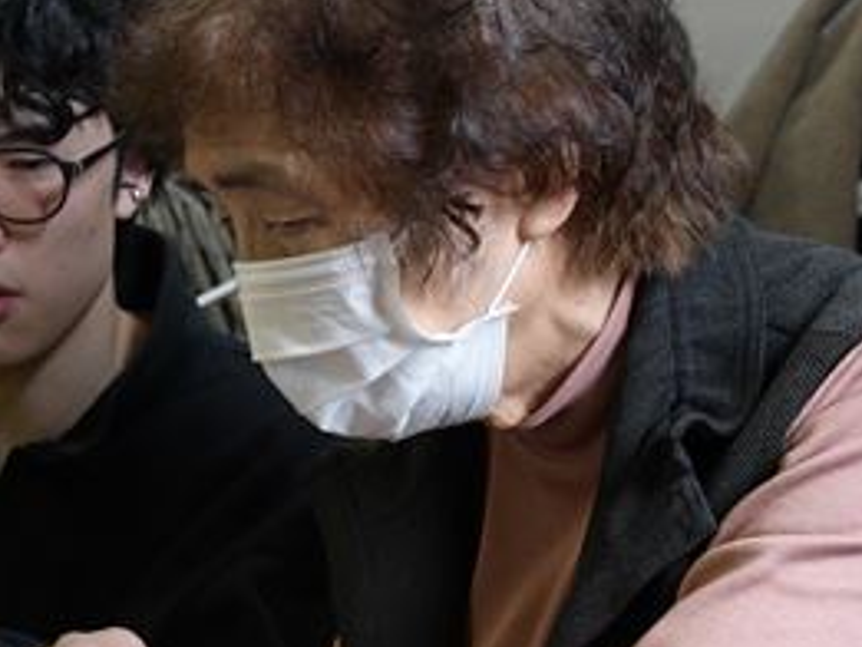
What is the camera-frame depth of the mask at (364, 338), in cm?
91.1
